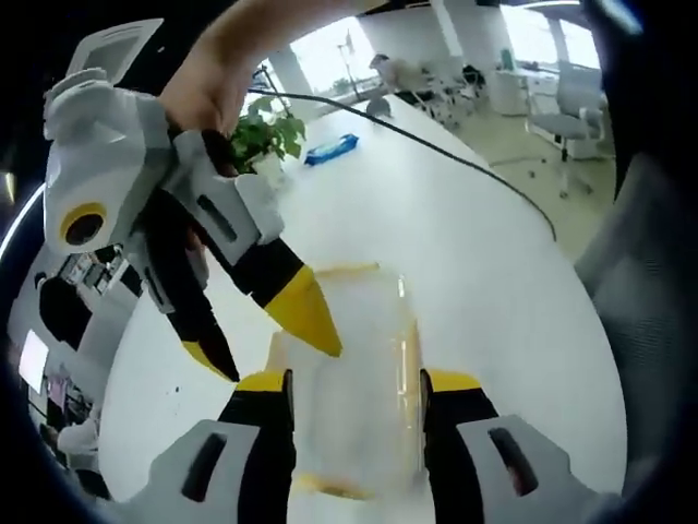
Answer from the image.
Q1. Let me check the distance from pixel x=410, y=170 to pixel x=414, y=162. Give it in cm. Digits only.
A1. 4.3

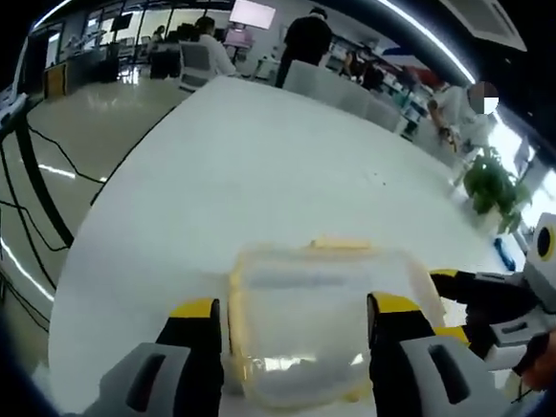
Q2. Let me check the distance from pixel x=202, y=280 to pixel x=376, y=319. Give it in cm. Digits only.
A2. 15.1

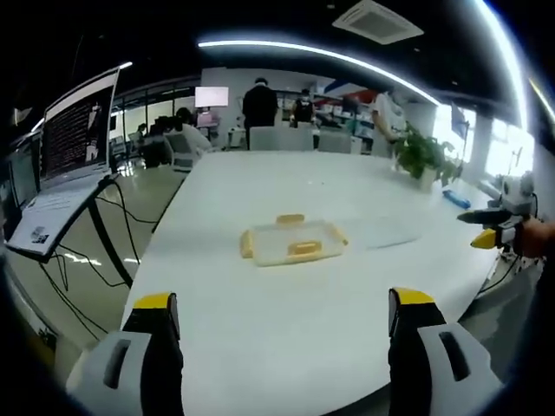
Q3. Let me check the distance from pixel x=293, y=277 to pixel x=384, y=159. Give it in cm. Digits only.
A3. 140.3

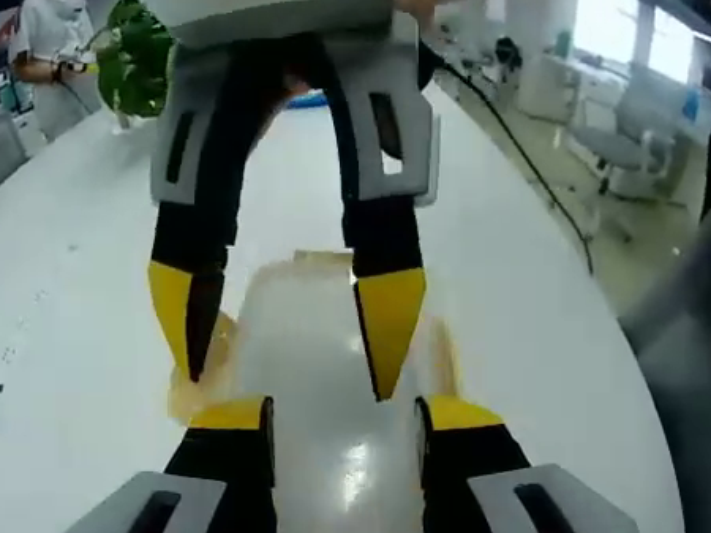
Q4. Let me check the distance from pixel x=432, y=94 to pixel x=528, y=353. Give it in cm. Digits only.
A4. 71.9

